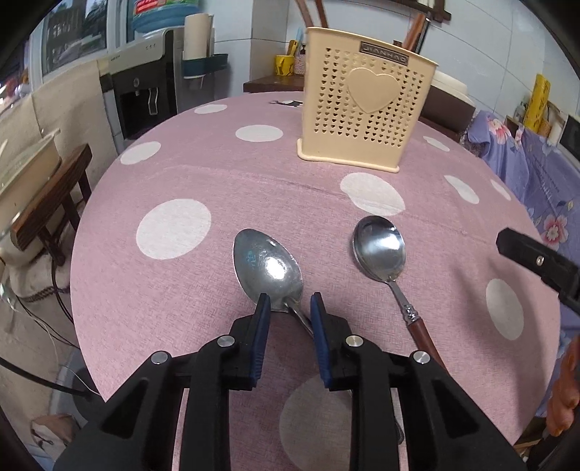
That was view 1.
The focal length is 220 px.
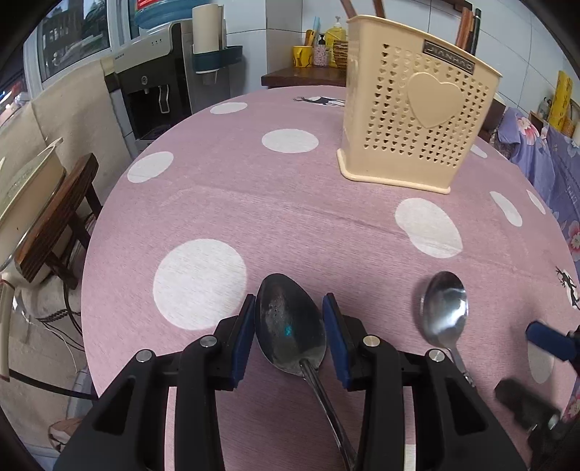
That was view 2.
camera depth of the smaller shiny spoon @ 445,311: 102 mm.
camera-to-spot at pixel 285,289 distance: 108 mm.
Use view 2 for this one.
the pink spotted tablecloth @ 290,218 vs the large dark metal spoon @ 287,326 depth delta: 72 mm.
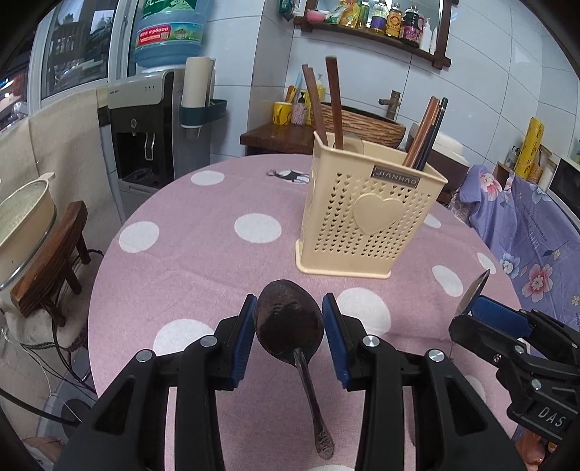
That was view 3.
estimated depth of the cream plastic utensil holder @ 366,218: 215 mm.
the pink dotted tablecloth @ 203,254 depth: 267 mm.
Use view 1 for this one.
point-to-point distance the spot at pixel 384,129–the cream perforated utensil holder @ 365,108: 35 mm.
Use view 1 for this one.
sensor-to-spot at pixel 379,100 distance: 182 mm.
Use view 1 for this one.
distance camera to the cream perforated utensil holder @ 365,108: 191 mm.
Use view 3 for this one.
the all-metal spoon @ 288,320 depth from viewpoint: 99 mm.
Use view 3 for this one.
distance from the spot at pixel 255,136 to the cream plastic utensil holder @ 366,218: 629 mm.
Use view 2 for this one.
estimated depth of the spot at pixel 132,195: 195 mm.
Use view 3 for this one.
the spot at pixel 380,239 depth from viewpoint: 236 mm.
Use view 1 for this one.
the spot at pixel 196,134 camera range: 289 mm.
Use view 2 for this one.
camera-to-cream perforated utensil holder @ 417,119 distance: 143 mm.
